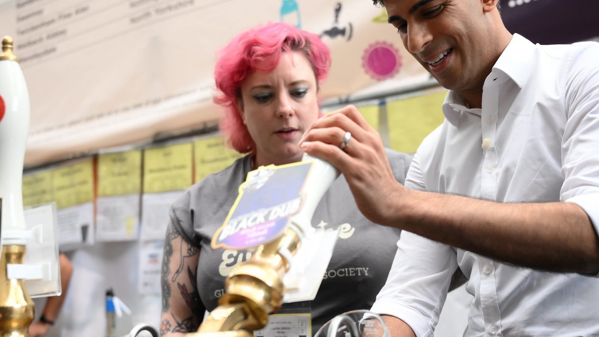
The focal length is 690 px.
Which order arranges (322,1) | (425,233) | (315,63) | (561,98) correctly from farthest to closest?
(322,1) → (315,63) → (561,98) → (425,233)

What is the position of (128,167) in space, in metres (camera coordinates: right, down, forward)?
(-0.64, 0.00, 2.61)

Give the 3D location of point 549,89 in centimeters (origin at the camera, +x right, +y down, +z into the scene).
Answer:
(40, -12, 108)

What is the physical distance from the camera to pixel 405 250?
1234 millimetres

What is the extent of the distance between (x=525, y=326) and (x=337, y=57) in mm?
1168

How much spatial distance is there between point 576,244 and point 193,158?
69.1 inches

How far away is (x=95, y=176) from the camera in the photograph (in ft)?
8.96

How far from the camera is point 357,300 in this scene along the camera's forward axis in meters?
1.40

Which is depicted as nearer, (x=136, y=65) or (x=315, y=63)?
(x=315, y=63)

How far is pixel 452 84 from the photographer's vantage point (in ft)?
3.84

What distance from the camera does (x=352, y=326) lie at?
31.0 inches

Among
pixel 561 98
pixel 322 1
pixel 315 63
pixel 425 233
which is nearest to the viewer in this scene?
pixel 425 233

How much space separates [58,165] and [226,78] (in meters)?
1.48

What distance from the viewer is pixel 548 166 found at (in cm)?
104

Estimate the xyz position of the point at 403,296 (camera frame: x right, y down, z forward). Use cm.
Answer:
(18, 22, 117)

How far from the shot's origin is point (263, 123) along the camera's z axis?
5.22ft

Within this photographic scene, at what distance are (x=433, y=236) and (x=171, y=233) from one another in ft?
3.15

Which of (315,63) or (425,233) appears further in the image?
(315,63)

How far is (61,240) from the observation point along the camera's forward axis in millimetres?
2806

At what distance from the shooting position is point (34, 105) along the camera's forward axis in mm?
3001

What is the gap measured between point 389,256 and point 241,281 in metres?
0.76

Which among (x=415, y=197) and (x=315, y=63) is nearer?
(x=415, y=197)

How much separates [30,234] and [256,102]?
2.41 ft
